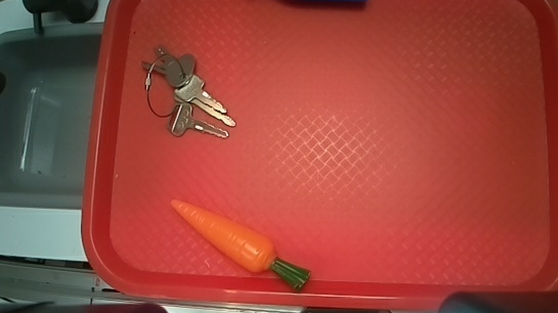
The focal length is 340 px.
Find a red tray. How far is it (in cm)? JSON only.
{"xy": [414, 137], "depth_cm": 28.8}
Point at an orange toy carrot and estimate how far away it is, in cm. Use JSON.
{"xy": [229, 239], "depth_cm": 27.2}
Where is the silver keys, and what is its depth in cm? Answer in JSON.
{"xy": [184, 96], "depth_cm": 29.8}
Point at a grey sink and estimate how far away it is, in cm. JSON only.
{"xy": [35, 127], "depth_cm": 32.0}
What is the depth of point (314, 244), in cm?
28.2
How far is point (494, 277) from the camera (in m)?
0.272
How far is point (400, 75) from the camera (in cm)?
29.5
